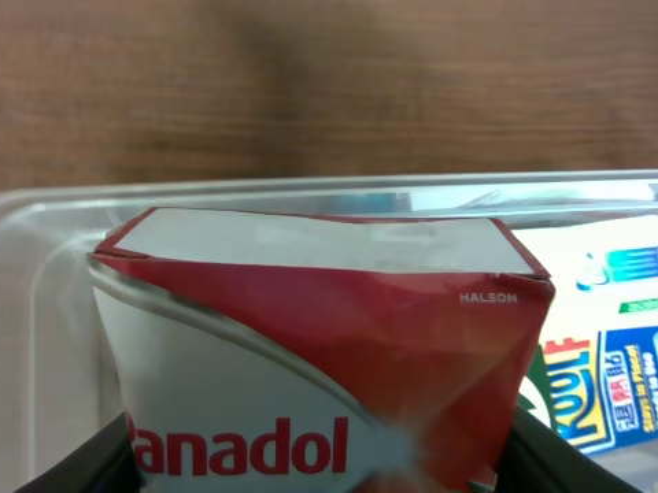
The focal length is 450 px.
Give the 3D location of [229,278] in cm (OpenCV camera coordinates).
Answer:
(-1.3, 0.4, 5.9)

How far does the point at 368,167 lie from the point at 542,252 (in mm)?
99

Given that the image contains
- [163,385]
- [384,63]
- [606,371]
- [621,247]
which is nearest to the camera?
[163,385]

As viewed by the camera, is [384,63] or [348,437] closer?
[348,437]

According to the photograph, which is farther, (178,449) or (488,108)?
(488,108)

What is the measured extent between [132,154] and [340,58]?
0.411ft

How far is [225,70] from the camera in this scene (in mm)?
234

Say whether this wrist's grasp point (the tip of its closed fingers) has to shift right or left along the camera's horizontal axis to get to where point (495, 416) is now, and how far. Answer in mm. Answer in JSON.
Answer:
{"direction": "right", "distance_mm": 30}

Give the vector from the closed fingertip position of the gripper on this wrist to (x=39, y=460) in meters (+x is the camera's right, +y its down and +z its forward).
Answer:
(-0.121, 0.059, 0.090)

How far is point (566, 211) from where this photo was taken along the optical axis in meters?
0.198

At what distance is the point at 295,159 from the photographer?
236 mm

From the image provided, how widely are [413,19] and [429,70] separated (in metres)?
0.033

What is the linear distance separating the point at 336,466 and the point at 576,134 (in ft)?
0.946

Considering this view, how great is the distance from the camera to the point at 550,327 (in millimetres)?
196

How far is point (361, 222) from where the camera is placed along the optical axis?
0.079 metres

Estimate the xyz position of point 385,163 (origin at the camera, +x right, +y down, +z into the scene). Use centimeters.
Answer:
(3.1, -4.6, 24.8)

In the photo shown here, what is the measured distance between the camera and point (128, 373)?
6.0 centimetres

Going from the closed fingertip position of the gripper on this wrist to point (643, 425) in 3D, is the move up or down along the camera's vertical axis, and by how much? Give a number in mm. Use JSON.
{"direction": "down", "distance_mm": 52}

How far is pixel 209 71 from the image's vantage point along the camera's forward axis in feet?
0.759

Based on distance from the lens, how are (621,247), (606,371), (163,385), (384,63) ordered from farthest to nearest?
(384,63) > (606,371) > (621,247) > (163,385)

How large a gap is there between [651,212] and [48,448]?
291mm

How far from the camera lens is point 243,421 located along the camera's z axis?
61 mm

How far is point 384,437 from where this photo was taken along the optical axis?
0.213 feet

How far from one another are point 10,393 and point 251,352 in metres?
0.187

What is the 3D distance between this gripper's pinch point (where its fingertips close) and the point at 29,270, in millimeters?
167

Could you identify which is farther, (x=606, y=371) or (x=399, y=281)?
(x=606, y=371)

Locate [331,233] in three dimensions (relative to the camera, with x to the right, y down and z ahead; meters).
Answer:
(0.000, -0.002, 0.073)
